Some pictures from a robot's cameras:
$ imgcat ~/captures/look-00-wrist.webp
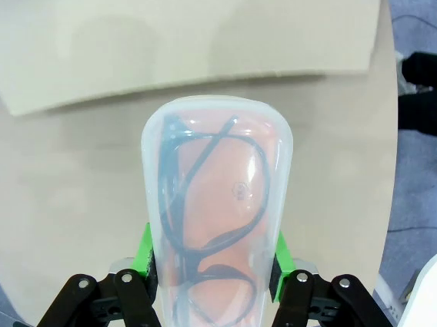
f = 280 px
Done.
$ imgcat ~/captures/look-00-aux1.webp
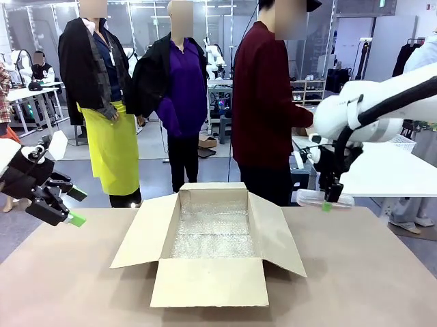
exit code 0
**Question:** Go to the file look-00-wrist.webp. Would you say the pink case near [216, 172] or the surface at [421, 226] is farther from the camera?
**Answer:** The surface at [421, 226].

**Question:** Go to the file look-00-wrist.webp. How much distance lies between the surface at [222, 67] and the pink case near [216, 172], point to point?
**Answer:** Approximately 12.9 cm.

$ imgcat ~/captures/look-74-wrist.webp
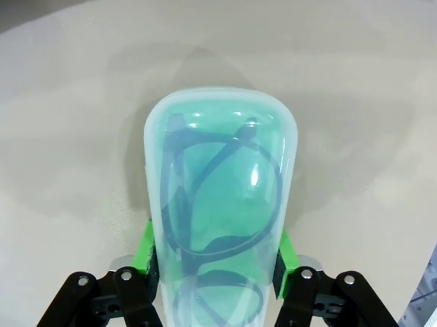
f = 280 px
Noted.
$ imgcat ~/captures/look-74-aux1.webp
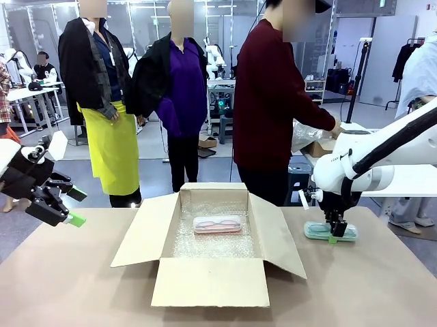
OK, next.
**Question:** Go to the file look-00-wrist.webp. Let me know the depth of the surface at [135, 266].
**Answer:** Approximately 10.5 cm.

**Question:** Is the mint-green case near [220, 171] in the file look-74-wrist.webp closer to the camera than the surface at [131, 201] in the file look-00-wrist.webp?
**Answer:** Yes.

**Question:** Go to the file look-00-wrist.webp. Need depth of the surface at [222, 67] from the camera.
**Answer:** Approximately 20.9 cm.

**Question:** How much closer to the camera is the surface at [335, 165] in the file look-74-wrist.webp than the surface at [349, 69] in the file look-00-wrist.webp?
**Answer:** 7.1 cm.

